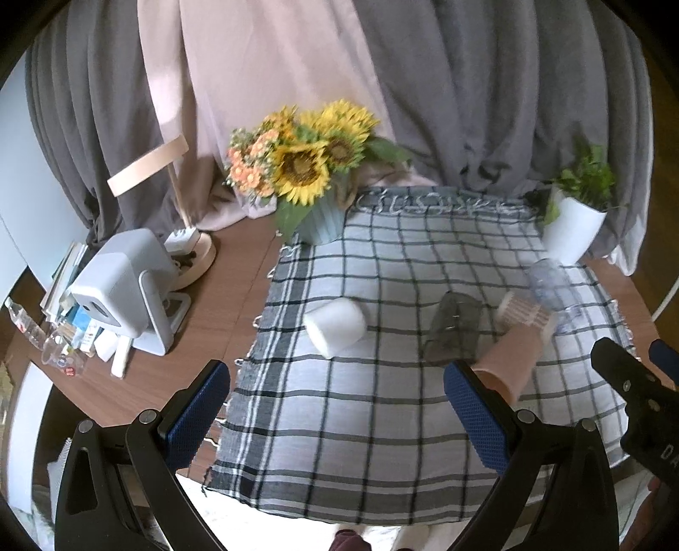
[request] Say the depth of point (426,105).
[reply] 40.5 centimetres
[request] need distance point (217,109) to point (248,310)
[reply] 42.5 centimetres
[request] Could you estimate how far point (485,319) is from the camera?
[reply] 36.1 centimetres
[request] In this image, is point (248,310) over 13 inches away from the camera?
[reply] yes
